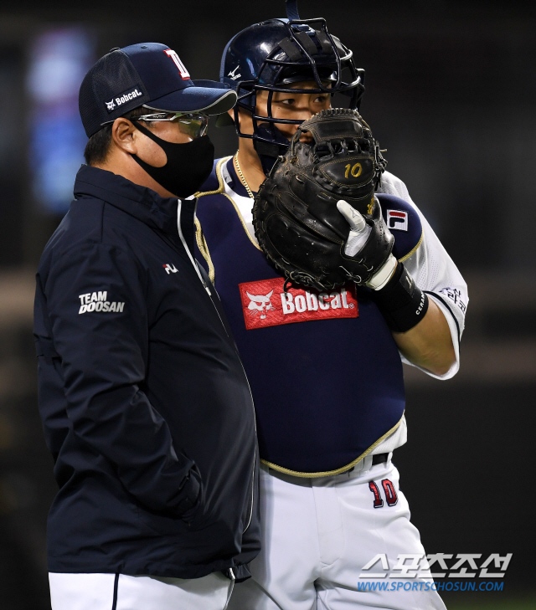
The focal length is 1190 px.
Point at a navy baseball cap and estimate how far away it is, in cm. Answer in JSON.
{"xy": [146, 86], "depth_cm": 190.0}
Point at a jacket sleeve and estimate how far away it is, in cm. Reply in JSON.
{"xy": [115, 374], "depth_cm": 172.0}
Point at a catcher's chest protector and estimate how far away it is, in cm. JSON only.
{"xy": [307, 353], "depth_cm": 204.0}
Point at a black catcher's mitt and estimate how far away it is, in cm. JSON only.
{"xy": [315, 200], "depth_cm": 197.8}
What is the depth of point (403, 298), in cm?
205.5
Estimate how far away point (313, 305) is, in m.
2.068
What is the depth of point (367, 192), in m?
1.991
